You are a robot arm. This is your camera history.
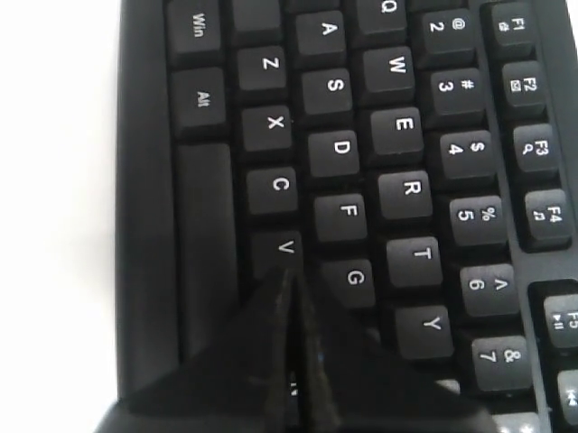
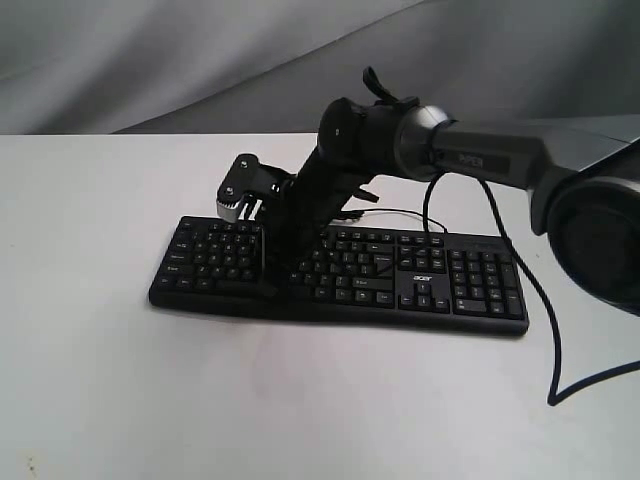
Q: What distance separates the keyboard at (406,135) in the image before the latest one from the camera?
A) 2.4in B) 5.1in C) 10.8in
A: B)
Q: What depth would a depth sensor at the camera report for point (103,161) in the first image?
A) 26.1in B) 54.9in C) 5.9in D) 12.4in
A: C)
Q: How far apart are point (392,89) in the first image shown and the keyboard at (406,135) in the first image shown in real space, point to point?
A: 0.6in
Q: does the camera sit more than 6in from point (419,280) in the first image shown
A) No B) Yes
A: A)
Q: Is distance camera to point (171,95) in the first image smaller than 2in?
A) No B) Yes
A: A)
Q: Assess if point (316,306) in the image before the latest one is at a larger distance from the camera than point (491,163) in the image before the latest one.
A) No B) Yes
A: A)
